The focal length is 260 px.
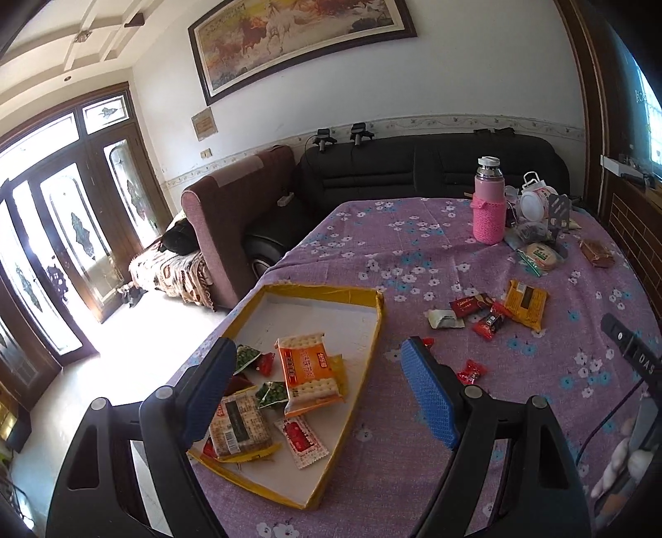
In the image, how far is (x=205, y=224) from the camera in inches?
52.52

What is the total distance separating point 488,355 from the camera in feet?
0.921

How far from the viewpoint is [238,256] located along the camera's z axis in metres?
1.572

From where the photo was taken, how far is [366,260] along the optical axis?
50.5cm

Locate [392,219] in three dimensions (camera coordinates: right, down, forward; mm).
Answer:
(204, -143, 678)

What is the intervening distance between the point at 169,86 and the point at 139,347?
2713 millimetres

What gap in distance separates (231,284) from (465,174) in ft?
5.272

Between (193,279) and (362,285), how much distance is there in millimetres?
1554

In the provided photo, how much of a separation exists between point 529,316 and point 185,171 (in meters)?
3.241

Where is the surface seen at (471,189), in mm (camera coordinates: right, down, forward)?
(909, -487, 1260)

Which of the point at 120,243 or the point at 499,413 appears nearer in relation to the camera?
the point at 499,413

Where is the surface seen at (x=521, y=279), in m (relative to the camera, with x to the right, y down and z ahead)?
(0.371, 0.014, 0.359)

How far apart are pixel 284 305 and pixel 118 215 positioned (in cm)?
310.5

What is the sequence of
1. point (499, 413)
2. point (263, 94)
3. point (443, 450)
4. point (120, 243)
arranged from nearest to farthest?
point (499, 413)
point (443, 450)
point (263, 94)
point (120, 243)

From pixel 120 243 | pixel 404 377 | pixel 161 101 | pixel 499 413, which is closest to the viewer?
pixel 499 413

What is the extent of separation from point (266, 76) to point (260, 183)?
0.987 meters

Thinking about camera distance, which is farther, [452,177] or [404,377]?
[452,177]

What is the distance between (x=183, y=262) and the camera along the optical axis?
1.769 m

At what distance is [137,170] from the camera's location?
249.2 cm

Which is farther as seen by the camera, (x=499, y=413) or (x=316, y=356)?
(x=316, y=356)

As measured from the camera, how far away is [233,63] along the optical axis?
1580 mm

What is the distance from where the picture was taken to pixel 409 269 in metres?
0.472

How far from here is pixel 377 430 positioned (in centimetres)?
24.7
